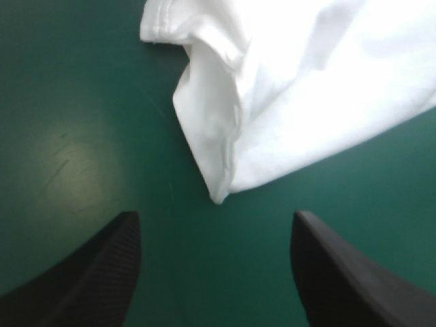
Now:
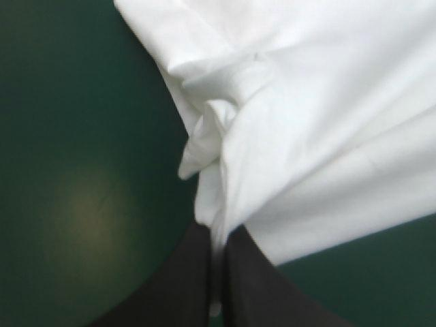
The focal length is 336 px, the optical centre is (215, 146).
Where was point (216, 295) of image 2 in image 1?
on the gripper
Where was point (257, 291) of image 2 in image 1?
on the gripper
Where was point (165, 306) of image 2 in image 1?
on the gripper
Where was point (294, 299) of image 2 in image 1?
on the gripper
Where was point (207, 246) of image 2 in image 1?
on the gripper
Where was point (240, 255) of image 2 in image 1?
on the gripper
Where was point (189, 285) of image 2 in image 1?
on the gripper
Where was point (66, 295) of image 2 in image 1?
out of view
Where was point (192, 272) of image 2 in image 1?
on the gripper
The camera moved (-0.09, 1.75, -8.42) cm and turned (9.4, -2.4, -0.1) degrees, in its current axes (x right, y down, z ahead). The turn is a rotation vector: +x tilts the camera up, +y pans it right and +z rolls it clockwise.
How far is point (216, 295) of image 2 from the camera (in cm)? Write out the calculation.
In image 1: it moves with the camera, so can't triangulate
Depth by eye ≈ 10.6 cm
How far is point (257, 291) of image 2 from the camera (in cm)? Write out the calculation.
In image 1: it moves with the camera, so can't triangulate
Depth by eye ≈ 7.0 cm
